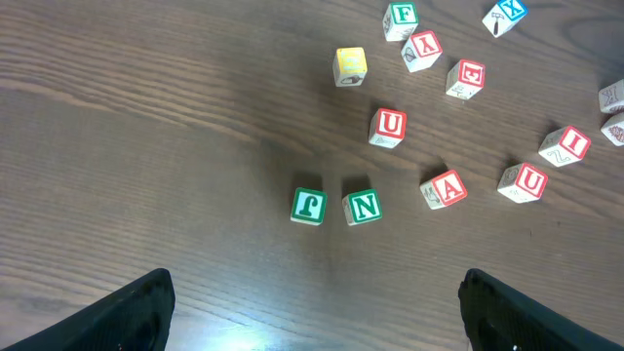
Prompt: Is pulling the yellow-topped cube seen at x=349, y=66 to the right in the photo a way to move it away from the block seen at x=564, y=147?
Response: no

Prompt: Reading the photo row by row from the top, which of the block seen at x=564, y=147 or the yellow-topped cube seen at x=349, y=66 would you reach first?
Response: the yellow-topped cube

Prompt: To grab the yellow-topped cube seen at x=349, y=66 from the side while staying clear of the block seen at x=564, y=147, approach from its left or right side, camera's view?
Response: left

